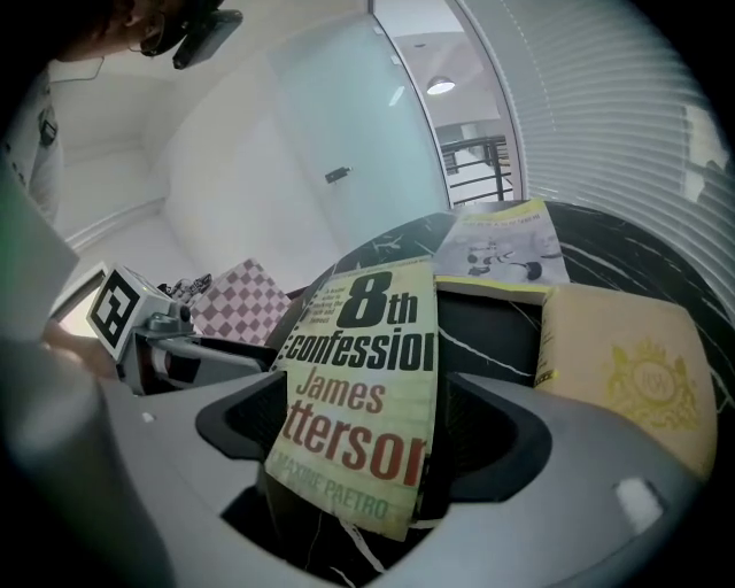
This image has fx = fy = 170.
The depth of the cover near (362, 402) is 10.9 centimeters.
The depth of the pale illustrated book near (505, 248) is 20.7 centimeters.
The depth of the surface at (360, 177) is 125.4 centimeters.
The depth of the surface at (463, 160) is 138.7 centimeters.
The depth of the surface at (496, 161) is 127.9 centimeters.
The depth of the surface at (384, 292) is 19.0 centimeters.
